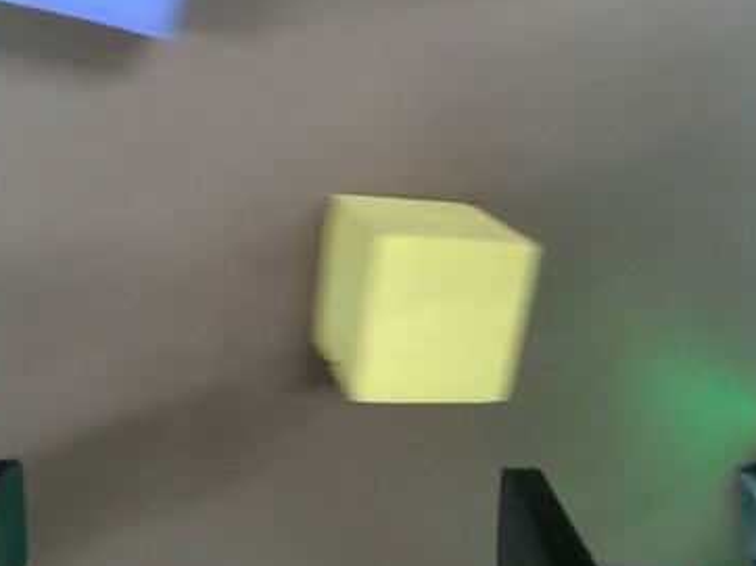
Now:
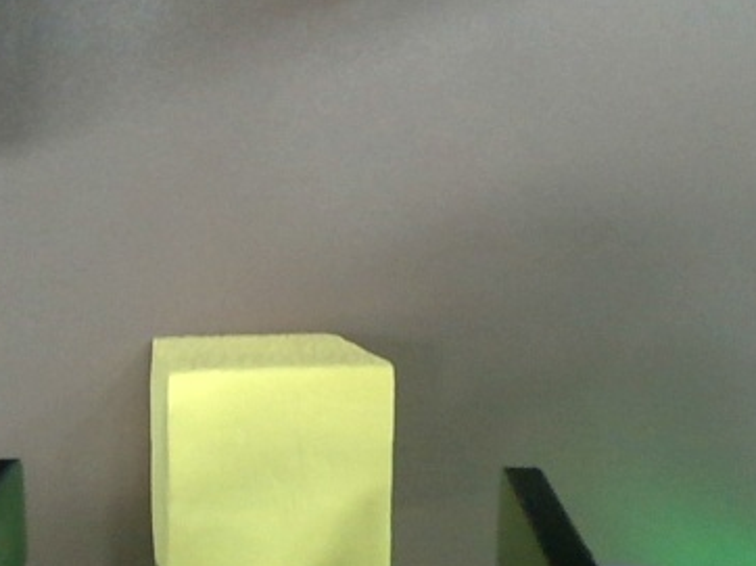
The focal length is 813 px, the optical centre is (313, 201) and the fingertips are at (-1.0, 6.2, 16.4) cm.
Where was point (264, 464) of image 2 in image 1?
[433, 305]
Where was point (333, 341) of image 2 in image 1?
[475, 213]
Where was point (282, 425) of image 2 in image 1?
[450, 279]
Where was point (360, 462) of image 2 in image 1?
[499, 311]
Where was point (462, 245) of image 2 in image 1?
[580, 144]
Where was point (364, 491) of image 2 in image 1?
[498, 331]
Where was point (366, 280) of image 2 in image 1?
[500, 164]
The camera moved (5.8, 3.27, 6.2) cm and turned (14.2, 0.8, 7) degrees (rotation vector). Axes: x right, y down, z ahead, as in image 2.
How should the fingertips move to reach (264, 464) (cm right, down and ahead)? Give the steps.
In image 1: (433, 305)
Lens distortion: small
Without the rotation = (433, 305) rotated by (-14.2, -0.8, -7) degrees = (454, 504)
Shift in x = 454 - 264 = 190 px
Pixels from centre = 454 - 313 = 141 px
Depth = (focal length · move right - pixels from centre · move ahead) / shift = (813 · 5.8 - 141 · 6.2) / 190 = (4715.4 - 874.2) / 190 = 3841.2 / 190 = 20.2 cm
Right of the camera = (x - centre x) · depth / focal length = (264 - 313) · 20.2 / 813 = -1.2 cm
Down from the camera = (y - centre y) · depth / focal length = (464 - 201) · 20.2 / 813 = 6.5 cm
Offset = (right, down, depth) - fingertips = (-1.2, 6.5, 20.2) - (-1.0, 6.2, 16.4) = (-0.2, 0.3, 3.8) cm
If I closed now, would that point be between the fingertips? no
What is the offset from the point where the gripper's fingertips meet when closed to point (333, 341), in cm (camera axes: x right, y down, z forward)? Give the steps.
In image 1: (475, 213)
Lens distortion: small
Without the rotation = (475, 213) rotated by (-14.2, -0.8, -7) degrees = (481, 399)
Shift in x = 481 - 333 = 148 px
Pixels from centre = 481 - 313 = 168 px
Depth = (focal length · move right - pixels from centre · move ahead) / shift = (813 · 5.8 - 168 · 6.2) / 148 = (4715.4 - 1041.6) / 148 = 3673.8 / 148 = 24.8 cm
Right of the camera = (x - centre x) · depth / focal length = (333 - 313) · 24.8 / 813 = 0.6 cm
Down from the camera = (y - centre y) · depth / focal length = (341 - 201) · 24.8 / 813 = 4.3 cm
Offset = (right, down, depth) - fingertips = (0.6, 4.3, 24.8) - (-1.0, 6.2, 16.4) = (1.6, -1.9, 8.4) cm
If I closed now, would that point be between the fingertips? no
